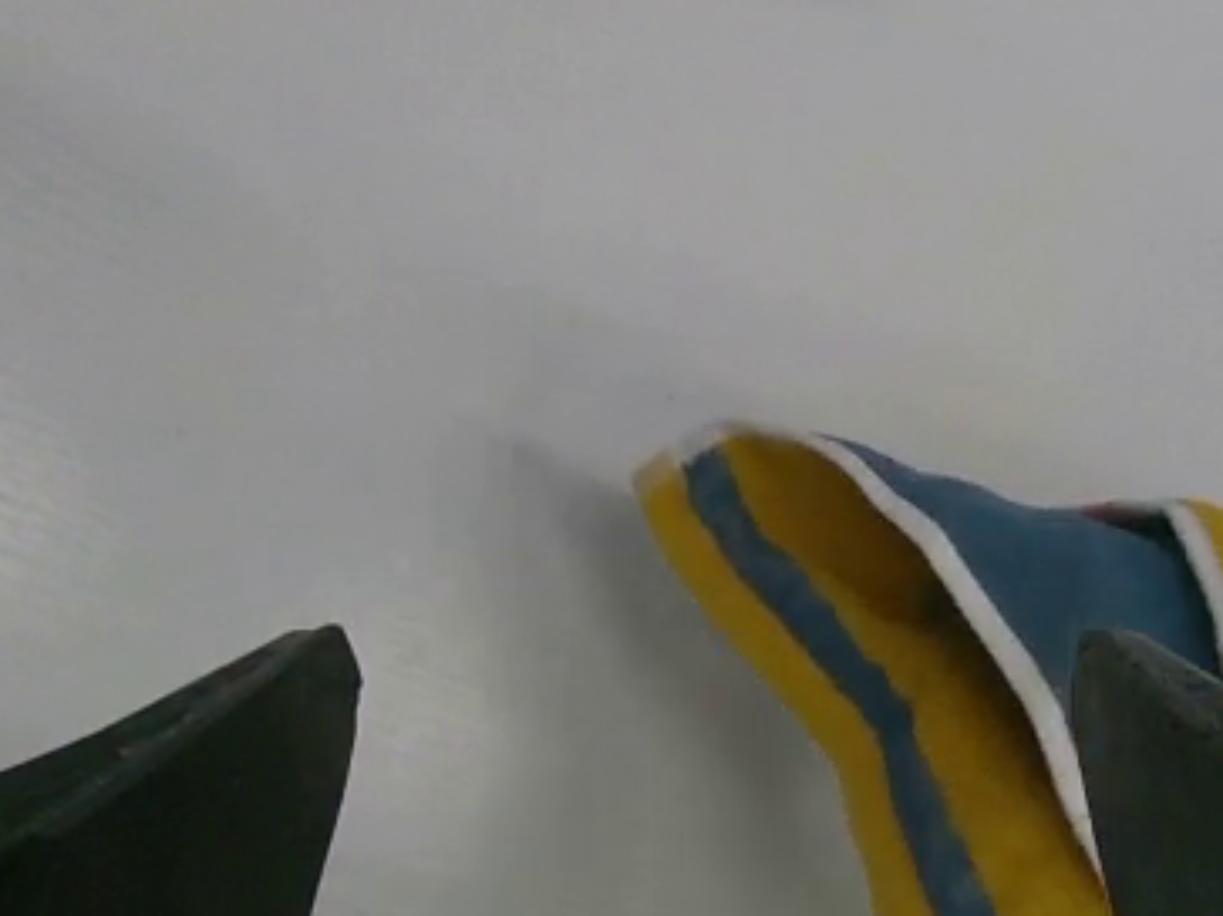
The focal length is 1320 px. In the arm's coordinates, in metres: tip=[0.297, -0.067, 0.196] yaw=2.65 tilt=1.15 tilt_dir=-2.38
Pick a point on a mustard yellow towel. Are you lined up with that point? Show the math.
Mustard yellow towel: pixel (914, 611)
Going straight down, the gripper lands at: (270, 690)
Error right in the picture ≈ 0.111 m
Error up in the picture ≈ 0.016 m
Picture right, in the arm's axes = (cos(yaw), sin(yaw)) = (cos(2.65), sin(2.65)) = (-0.882, 0.472)
Picture up, in the arm's axes = (-sin(yaw), cos(yaw)) = (-0.472, -0.882)
Move = error right × picture right + error up × picture up = 0.111 × (-0.882, 0.472) + 0.016 × (-0.472, -0.882) = (-0.105, 0.038) m
New position = tip + move = (0.297, -0.067) + (-0.105, 0.038) = (0.192, -0.029) m
Distance to move = √((-0.105)² + 0.038²) = 0.112 m
Lined up (within 0.02 m)? 0.112 ≥ 0.02, so no
